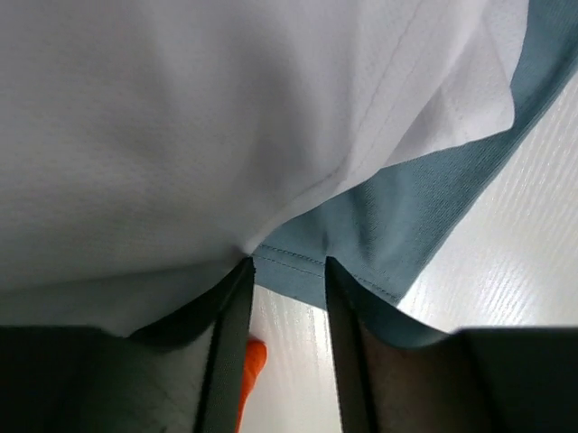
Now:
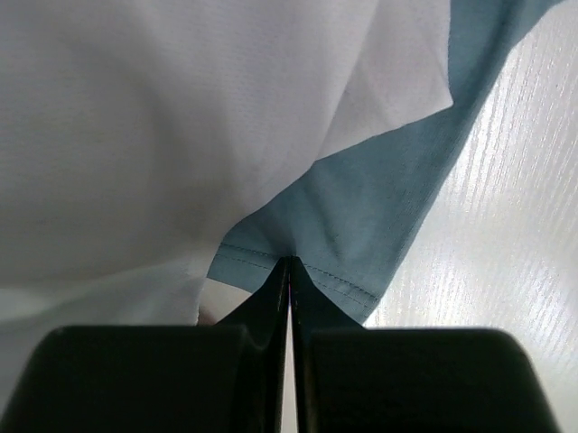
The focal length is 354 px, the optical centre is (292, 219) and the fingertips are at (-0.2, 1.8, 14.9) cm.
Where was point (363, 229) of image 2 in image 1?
[397, 233]
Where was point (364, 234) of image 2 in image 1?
[397, 237]
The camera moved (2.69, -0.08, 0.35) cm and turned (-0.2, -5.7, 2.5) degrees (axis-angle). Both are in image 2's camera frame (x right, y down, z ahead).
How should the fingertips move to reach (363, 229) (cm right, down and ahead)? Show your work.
Match in image 1: (397, 233)
Lens distortion: small
Corrected for the turn = (397, 233) rotated by (0.2, 5.7, -2.5) degrees = (437, 227)
Shift in x = 437 − 363 = 74 px
Pixels from centre = 437 − 292 = 145 px
Depth = (focal length × move right − pixels from centre × move ahead) ÷ shift = (354 × 2.69 − 145 × 0.35) ÷ 74 = (952.26 − 50.75) ÷ 74 = 901.51 ÷ 74 = 12.2 cm
Right of the camera = (x − centre x) × depth ÷ focal length = (363 − 292) × 12.2 ÷ 354 = 2.4 cm
Down from the camera = (y − centre y) × depth ÷ focal length = (229 − 219) × 12.2 ÷ 354 = 0.3 cm
From the fingertips = (right, down, depth) − fingertips = (2.4, 0.3, 12.2) − (-0.2, 1.8, 14.9) = (2.6, -1.5, -2.7) cm
Would the fingertips close on that exact spot? no
